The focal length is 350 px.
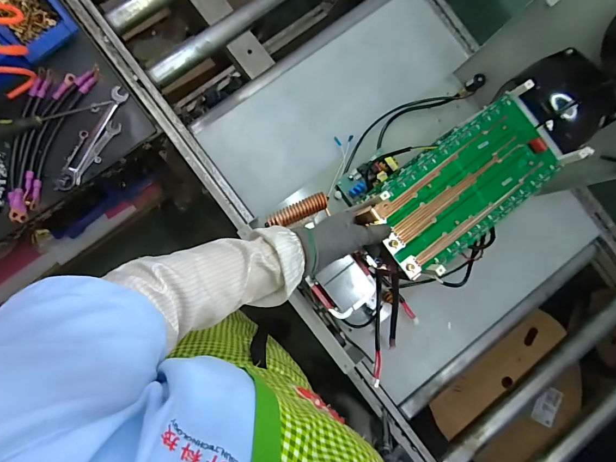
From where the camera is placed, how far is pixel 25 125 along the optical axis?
645 millimetres

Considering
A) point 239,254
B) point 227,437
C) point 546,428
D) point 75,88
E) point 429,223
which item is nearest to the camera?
point 227,437

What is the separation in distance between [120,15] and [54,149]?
0.320 metres

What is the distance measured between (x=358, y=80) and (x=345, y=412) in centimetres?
65.8

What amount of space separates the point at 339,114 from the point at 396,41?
0.725 ft

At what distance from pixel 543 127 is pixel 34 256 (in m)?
1.212

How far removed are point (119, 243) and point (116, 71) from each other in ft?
2.516

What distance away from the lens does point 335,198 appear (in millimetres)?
720

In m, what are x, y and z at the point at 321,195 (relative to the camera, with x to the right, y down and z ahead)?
(0.021, -0.062, 0.625)

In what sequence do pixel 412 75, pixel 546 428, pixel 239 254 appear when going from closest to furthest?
pixel 239 254
pixel 412 75
pixel 546 428

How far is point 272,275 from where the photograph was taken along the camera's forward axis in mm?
418

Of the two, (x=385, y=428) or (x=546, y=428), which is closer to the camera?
(x=385, y=428)

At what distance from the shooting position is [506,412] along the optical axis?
0.815m

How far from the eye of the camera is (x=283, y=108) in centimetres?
74.3

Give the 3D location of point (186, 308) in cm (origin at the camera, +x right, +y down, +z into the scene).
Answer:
(-12.5, 7.9, 35.1)

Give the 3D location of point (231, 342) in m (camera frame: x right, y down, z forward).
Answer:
(-0.120, 0.174, 0.541)

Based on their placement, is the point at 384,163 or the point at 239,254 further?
the point at 384,163

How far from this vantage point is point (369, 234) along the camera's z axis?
47.6cm

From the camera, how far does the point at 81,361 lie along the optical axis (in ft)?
0.649

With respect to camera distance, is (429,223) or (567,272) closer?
(429,223)

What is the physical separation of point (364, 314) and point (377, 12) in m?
0.658

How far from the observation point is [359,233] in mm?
468

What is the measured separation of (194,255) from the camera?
37.4 centimetres
